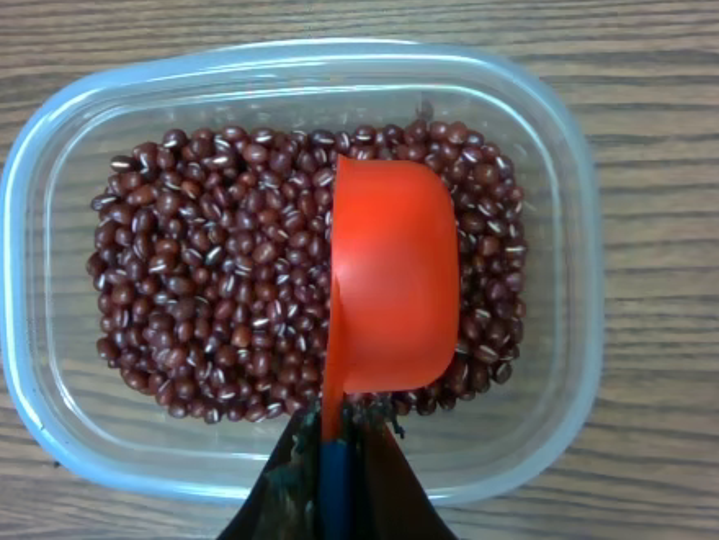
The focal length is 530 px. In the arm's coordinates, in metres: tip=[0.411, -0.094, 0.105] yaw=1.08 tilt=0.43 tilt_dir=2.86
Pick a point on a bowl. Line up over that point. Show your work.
Bowl: pixel (201, 87)
Spot straight below the gripper: (380, 330)
Gap right in the image ~ -0.044 m
Gap up in the image ~ 0.076 m
Image right, in the arm's axes = (cos(yaw), sin(yaw)) = (cos(1.08), sin(1.08)) = (0.471, 0.882)
Image up, in the arm's axes = (-sin(yaw), cos(yaw)) = (-0.882, 0.471)
Move = gap right * image right + gap up * image up = -0.044 * (0.471, 0.882) + 0.076 * (-0.882, 0.471) = (-0.088, -0.003) m
New position = tip + move = (0.411, -0.094) + (-0.088, -0.003) = (0.323, -0.097) m
Distance to move = sqrt((-0.088)**2 + (-0.003)**2) = 0.088 m
Lined up before moving (within 0.02 m)? 0.088 >= 0.02, so no
